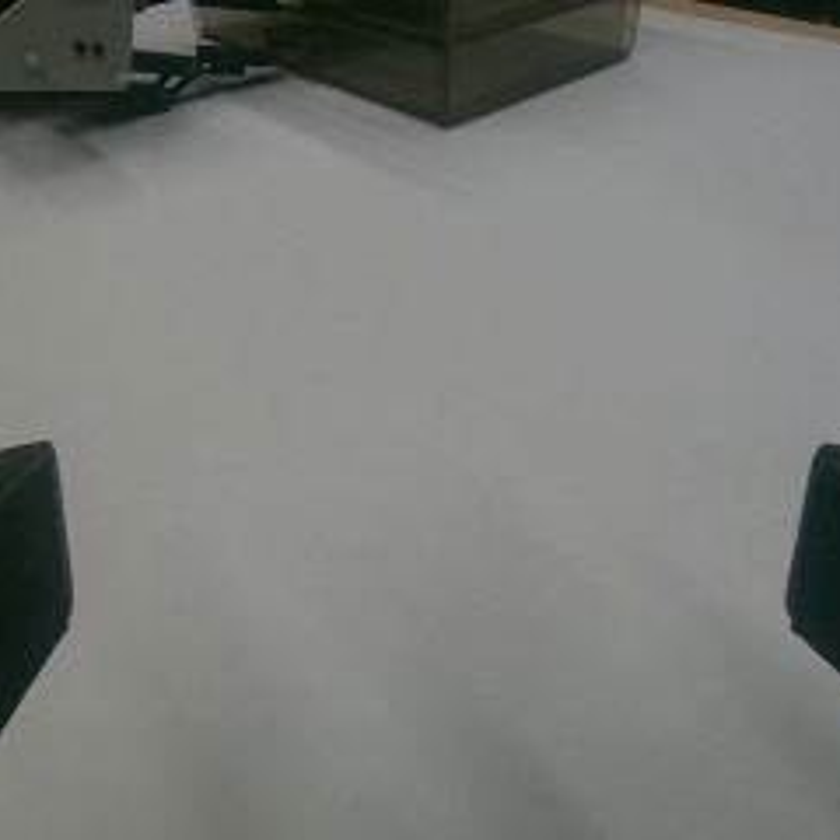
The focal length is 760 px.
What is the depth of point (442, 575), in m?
0.16
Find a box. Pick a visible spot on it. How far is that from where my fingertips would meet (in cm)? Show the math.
Where the fingertips would meet: pixel (405, 463), depth ≈ 11.2 cm
Box: pixel (463, 54), depth ≈ 32.4 cm
Ahead = object depth − fingertip depth = 32.4 − 11.2 = 21.2 cm
Right of the fingertips ≈ 4.2 cm
Down from the fingertips ≈ -16.3 cm
Distance = √(ahead² + right² + down²) = √(21.2² + 4.2² + (-16.3)²) = 27.1 cm
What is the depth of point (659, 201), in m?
0.28
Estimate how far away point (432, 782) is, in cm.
12.5
